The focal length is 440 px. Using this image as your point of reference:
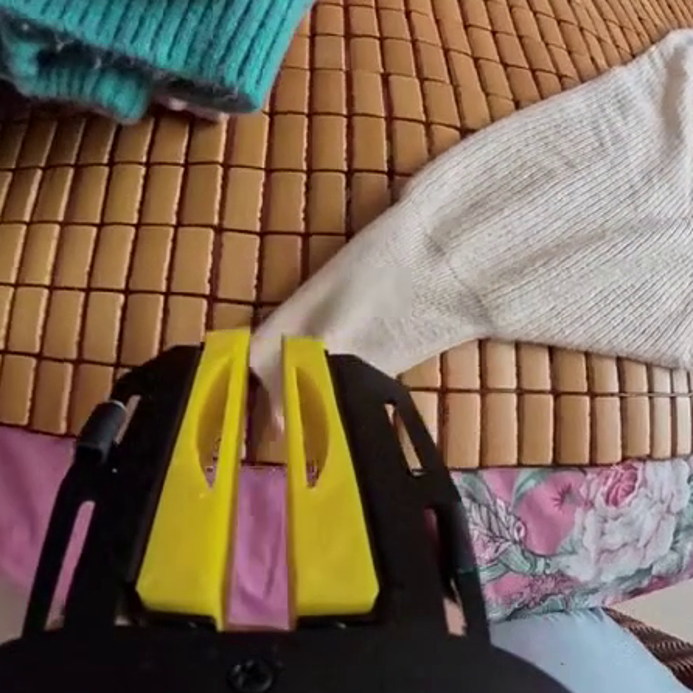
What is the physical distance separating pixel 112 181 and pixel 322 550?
243 millimetres

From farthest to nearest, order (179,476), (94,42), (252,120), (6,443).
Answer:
1. (252,120)
2. (6,443)
3. (94,42)
4. (179,476)

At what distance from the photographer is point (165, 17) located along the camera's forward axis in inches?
5.33

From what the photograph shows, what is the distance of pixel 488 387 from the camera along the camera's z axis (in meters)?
0.242

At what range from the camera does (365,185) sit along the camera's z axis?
248mm

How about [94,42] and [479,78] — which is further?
[479,78]

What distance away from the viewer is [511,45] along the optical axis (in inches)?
11.78

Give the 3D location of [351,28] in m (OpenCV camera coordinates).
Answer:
(0.013, -0.234, 0.274)

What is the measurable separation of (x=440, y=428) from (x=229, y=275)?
14.0 centimetres

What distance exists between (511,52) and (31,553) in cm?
48.8

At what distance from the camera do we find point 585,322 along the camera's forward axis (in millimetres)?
256

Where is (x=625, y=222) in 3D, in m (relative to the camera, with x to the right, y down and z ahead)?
(0.200, -0.083, 0.271)

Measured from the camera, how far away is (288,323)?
21.4 cm

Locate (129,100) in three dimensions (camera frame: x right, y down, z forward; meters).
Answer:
(-0.092, -0.109, 0.157)

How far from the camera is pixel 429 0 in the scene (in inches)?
11.67

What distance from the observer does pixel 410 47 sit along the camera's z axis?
27.9cm

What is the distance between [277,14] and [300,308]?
0.140 m

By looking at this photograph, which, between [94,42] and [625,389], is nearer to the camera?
[94,42]

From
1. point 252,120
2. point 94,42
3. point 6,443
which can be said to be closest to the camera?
point 94,42

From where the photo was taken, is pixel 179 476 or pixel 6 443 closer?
pixel 179 476

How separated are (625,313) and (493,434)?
0.129 metres

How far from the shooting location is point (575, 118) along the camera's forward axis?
0.278 m

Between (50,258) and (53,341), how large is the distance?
5.0 cm
